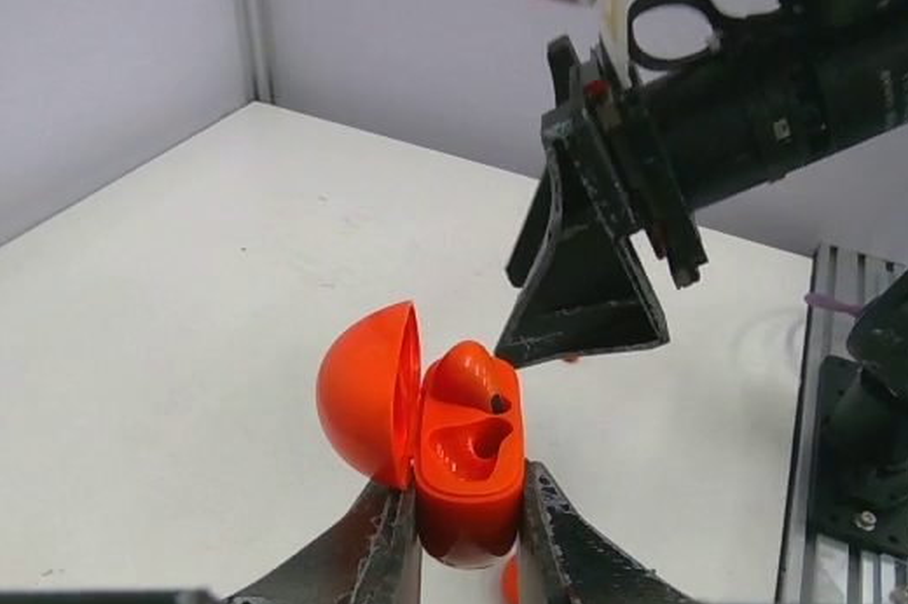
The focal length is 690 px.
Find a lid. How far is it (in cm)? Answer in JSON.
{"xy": [369, 383], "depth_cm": 12.0}
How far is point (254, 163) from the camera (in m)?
0.76
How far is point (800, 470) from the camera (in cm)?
51.0
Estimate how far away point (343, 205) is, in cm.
71.4
